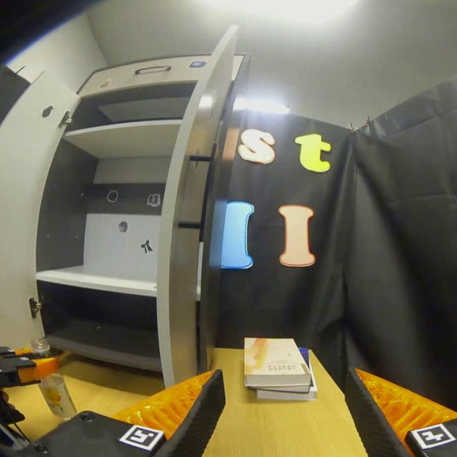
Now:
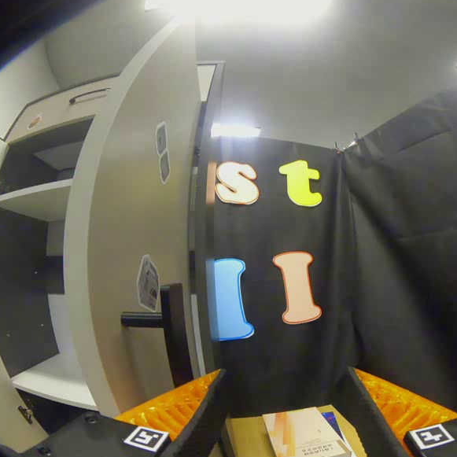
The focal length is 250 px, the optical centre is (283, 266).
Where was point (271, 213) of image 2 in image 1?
[283, 173]
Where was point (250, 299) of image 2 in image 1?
[254, 238]
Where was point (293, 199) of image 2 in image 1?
[304, 164]
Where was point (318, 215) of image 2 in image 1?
[324, 180]
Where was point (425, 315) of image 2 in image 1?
[403, 269]
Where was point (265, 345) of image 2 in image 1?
[261, 278]
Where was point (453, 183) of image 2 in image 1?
[437, 157]
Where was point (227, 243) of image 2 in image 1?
[241, 192]
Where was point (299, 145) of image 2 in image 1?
[316, 122]
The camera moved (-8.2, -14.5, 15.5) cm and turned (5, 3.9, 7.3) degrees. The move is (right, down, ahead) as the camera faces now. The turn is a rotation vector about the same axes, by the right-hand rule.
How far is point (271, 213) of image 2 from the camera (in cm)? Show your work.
Match in image 1: (283, 173)
Lens distortion: too large to triangulate
Depth by eye ≈ 94.3 cm
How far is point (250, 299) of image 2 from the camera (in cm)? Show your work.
Match in image 1: (254, 238)
Lens distortion: too large to triangulate
Depth by eye ≈ 83.5 cm
